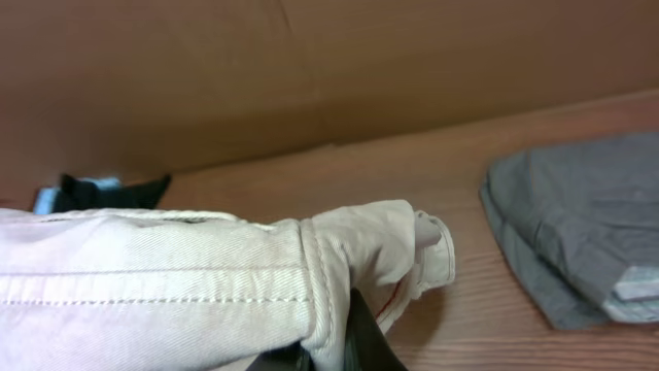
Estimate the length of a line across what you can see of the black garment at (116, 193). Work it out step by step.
Physical size ≈ 23.7 cm
Opposite edges: (58, 193), (163, 193)
Size in pixels = 163 - 58 = 105 px
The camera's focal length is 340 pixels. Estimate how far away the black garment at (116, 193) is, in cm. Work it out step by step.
Depth = focal length × physical size / size in pixels = 340 × 23.7 / 105 = 76.7 cm
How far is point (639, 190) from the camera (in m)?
0.469
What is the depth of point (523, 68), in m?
0.564
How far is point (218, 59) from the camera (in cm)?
50.3
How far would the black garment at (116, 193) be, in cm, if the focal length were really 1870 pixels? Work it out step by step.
Depth = focal length × physical size / size in pixels = 1870 × 23.7 / 105 = 422.1 cm
